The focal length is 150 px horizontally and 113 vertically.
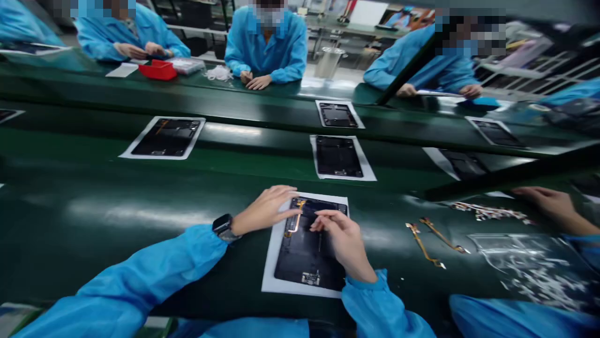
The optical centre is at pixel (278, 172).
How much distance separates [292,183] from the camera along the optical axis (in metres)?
0.432

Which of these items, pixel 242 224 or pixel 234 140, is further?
pixel 234 140

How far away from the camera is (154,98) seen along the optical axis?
2.263 ft

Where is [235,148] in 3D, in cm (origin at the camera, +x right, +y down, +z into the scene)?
(-15.1, -11.0, 51.0)

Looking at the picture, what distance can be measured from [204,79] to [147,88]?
27.1cm

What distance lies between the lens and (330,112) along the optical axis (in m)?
0.696

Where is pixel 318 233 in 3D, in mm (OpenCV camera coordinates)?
(98, 204, 361)

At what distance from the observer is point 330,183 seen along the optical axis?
1.472 ft

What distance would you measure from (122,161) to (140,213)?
0.236 meters

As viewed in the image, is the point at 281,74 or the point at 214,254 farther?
the point at 281,74

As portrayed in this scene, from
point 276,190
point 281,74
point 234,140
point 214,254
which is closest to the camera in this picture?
point 214,254

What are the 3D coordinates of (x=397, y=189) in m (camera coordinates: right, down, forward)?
(0.376, 0.076, 0.460)

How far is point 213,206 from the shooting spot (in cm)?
37.3

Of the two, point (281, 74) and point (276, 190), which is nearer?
point (276, 190)

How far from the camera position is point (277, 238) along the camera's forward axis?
1.126ft

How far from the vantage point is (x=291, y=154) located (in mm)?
512

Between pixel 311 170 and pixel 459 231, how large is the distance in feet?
1.522

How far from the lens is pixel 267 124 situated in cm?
63.1

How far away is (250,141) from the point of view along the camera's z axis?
544 millimetres

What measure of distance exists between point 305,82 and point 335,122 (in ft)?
6.329

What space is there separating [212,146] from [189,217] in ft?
1.009

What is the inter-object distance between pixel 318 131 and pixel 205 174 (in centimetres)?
50.9

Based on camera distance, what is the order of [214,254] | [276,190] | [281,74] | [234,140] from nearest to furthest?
[214,254]
[276,190]
[234,140]
[281,74]
